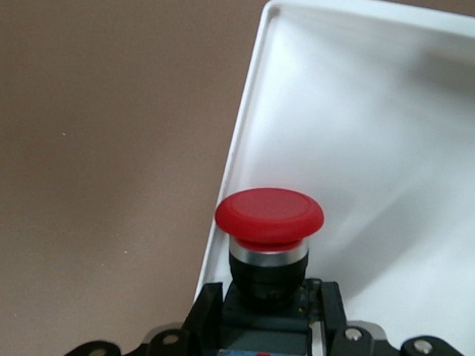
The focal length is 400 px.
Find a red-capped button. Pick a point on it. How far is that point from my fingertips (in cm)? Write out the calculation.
Where the fingertips would meet: pixel (270, 303), depth ≈ 16.4 cm
Red-capped button: pixel (268, 219), depth ≈ 13.3 cm
Forward = object depth − fingertip depth = 13.3 − 16.4 = -3.1 cm
Right of the fingertips ≈ 0.1 cm
Down from the fingertips ≈ -4.0 cm
Straight-line distance = √(forward² + right² + down²) = √((-3.1)² + 0.1² + (-4.0)²) = 5.1 cm
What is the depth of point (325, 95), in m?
0.148
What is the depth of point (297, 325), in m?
0.137
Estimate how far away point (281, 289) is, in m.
0.138
